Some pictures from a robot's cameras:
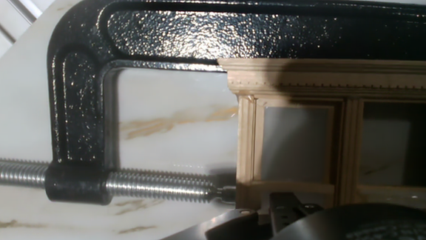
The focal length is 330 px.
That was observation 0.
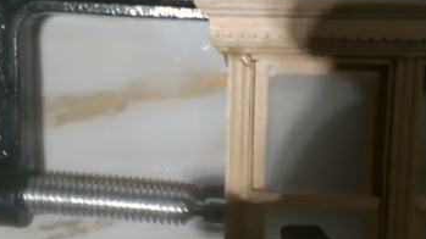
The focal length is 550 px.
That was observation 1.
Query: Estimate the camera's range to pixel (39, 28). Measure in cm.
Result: 24 centimetres.
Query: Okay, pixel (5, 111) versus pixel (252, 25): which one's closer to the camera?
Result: Pixel (252, 25).
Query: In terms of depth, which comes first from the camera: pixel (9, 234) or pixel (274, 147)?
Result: Pixel (274, 147).
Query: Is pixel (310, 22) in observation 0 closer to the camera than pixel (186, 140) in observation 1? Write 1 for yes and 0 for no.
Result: 1
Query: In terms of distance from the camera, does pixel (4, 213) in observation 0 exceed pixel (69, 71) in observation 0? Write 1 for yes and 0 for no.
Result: 1
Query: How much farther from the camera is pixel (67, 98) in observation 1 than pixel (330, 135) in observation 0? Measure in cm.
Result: 4 centimetres.
